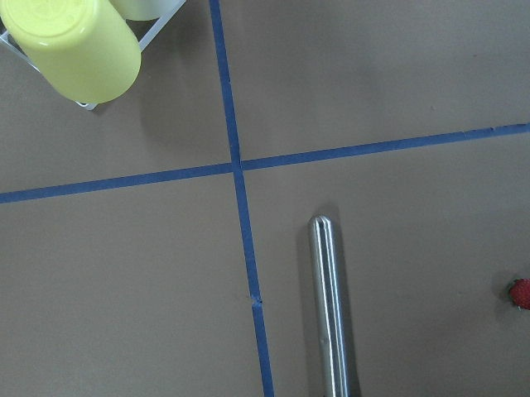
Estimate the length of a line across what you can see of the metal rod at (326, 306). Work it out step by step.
Actual size ≈ 2.2 cm
Opposite edges: (317, 308), (340, 305)
Size in the image = sqrt((340 - 317)^2 + (308 - 305)^2) = 23 px
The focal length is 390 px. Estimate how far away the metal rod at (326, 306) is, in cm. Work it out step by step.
Depth = focal length * actual size / size in the image = 390 * 2.2 / 23 = 37.3 cm
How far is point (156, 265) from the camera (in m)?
0.38
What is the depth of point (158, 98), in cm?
38.0
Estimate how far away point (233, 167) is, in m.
0.38
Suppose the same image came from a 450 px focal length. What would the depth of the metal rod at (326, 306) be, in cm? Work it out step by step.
Depth = focal length * actual size / size in the image = 450 * 2.2 / 23 = 43.0 cm
